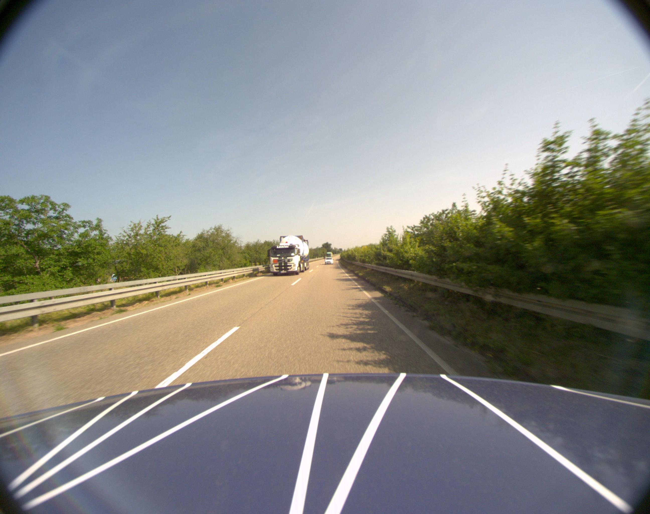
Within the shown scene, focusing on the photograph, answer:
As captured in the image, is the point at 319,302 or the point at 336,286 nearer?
the point at 319,302

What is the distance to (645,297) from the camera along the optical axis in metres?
2.03

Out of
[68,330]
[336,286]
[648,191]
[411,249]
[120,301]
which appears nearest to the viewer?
[648,191]

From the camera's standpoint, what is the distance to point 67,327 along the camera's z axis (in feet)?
20.9

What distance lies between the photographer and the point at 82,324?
676 cm

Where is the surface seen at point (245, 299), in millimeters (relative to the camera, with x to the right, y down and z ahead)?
(-3416, 1666, 9650)

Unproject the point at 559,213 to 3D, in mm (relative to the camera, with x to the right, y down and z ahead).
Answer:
(3336, -653, 3267)

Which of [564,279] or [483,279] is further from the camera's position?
[483,279]

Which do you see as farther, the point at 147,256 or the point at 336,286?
the point at 147,256

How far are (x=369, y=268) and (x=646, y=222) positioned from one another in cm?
1576

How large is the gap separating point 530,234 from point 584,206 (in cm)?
65

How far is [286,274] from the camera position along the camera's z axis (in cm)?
2258

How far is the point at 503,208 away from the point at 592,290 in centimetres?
218

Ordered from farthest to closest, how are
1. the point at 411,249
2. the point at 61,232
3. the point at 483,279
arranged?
1. the point at 61,232
2. the point at 411,249
3. the point at 483,279

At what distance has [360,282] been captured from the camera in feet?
46.7

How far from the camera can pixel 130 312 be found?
8355 mm

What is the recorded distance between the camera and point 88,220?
2846 centimetres

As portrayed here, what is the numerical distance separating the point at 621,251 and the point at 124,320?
395 inches

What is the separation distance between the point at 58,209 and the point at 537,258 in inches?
1670

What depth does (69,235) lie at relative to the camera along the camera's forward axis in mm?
28882

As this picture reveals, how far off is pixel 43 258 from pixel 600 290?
42347 mm

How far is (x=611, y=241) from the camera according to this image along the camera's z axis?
2.25 m

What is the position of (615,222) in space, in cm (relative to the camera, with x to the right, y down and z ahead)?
(327, -41, 258)
